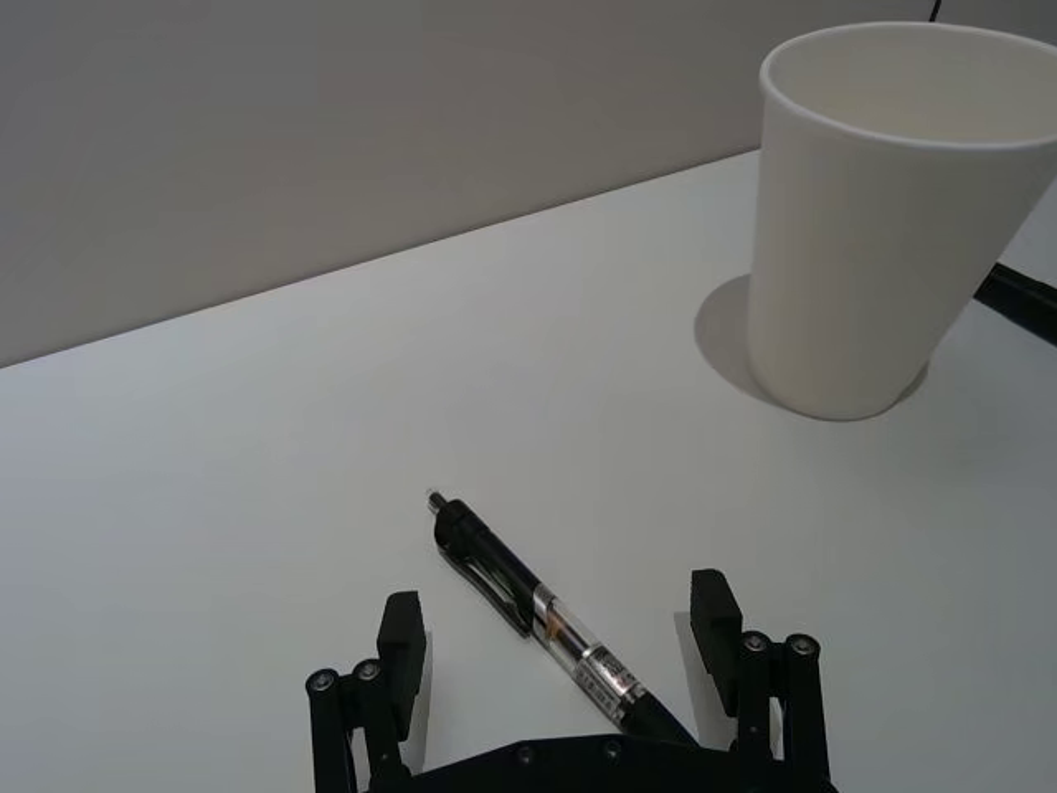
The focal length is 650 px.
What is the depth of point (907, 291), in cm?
18.8
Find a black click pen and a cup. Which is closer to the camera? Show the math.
Black click pen: at (468, 544), depth ~ 20.2 cm
Cup: at (909, 157), depth ~ 15.7 cm
Comparison: 15.7 < 20.2
Closer: cup
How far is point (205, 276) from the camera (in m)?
0.302
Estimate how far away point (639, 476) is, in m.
0.228
